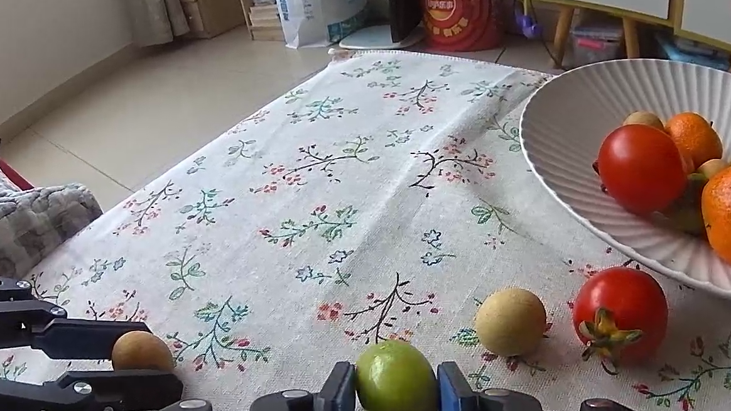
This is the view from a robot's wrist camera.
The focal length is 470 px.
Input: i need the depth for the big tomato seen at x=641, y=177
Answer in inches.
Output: 6.7 inches
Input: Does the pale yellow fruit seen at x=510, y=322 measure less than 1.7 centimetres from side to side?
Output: no
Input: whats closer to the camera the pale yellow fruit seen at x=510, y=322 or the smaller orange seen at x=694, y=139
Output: the pale yellow fruit
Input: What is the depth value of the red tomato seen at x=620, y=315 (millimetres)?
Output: 145 millimetres
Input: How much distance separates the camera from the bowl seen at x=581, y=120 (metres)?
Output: 0.234 metres
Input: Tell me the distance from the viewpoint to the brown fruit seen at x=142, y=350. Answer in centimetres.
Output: 17.2 centimetres
